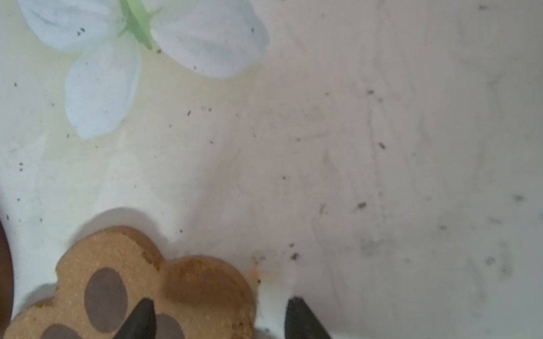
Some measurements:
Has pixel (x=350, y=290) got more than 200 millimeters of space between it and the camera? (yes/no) No.
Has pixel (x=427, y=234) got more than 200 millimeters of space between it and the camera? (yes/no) No.
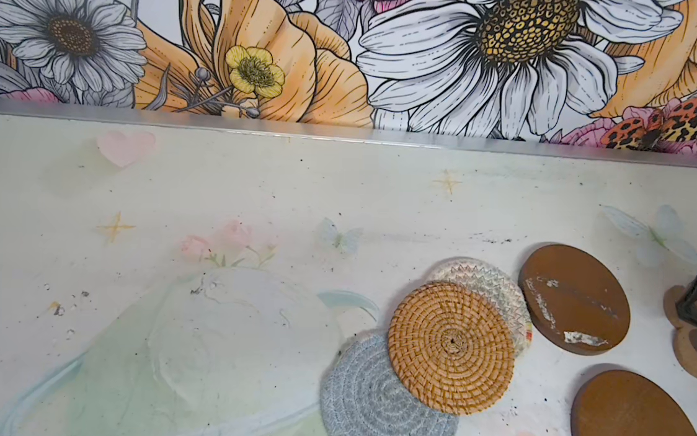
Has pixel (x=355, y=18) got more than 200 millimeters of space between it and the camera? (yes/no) Yes.
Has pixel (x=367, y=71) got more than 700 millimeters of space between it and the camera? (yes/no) No.
